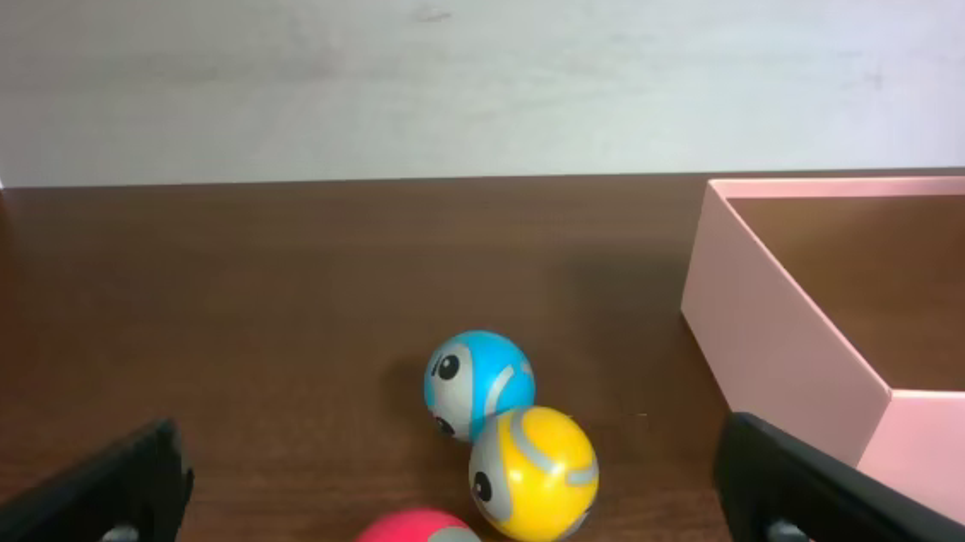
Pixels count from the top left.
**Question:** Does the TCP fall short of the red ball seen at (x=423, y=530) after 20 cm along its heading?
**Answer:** Nope.

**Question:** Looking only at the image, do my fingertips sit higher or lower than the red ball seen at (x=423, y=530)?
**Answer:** Higher.

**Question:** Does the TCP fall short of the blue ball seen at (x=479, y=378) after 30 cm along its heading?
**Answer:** Nope.

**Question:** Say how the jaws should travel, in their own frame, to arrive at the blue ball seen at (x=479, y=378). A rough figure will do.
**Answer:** 1 cm right, 11 cm down, 15 cm forward.

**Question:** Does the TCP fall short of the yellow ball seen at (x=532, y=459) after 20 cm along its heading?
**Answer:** Nope.

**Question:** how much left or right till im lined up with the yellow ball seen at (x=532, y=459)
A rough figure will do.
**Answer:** 3 cm right.

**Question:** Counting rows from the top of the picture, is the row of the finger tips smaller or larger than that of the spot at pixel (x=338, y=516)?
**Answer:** Smaller.

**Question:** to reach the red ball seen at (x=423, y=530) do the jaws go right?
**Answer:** Nope.

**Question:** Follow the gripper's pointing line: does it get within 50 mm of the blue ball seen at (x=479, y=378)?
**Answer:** Nope.

